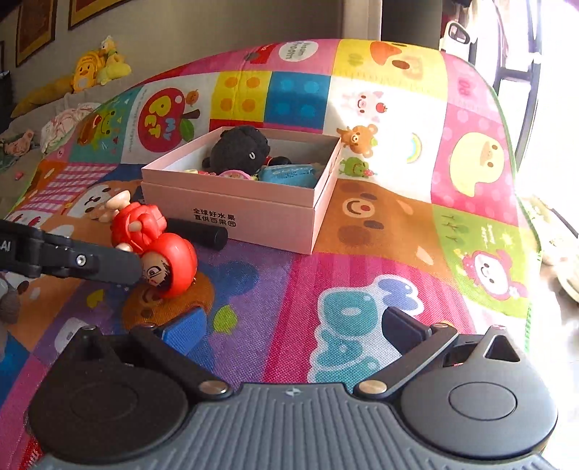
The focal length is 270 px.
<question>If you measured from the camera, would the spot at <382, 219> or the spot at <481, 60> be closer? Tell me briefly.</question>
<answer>the spot at <382, 219></answer>
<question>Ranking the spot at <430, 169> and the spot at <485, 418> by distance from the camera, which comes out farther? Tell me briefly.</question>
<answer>The spot at <430, 169>, by depth.</answer>
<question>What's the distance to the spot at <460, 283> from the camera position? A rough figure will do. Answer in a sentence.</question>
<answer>I'd say 290 millimeters.</answer>
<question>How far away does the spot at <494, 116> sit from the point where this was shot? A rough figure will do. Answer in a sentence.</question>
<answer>The depth is 345 millimeters.</answer>
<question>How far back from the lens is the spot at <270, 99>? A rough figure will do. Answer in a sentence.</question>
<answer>The camera is 404 millimeters from the spot at <270, 99>.</answer>
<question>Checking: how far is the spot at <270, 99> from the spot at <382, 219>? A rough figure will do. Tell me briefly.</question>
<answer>Roughly 272 millimeters in a straight line.</answer>
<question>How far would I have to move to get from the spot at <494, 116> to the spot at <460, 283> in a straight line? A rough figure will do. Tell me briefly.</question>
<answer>Estimated: 322 millimeters.</answer>
